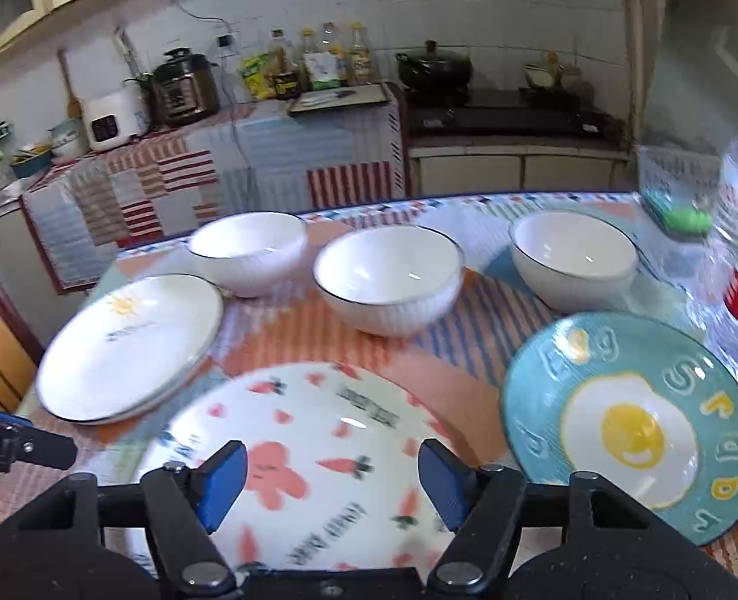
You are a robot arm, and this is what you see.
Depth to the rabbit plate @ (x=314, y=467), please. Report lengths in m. 0.267 metres.
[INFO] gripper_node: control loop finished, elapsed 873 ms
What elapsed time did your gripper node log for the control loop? The logged elapsed time was 873 ms.
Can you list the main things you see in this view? I see white bowls, several decorated plates, a patterned tablecloth, bottles, a rice cooker and a dark pot on a stove.
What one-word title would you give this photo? Tableware
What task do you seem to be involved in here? Handling or arranging dishes
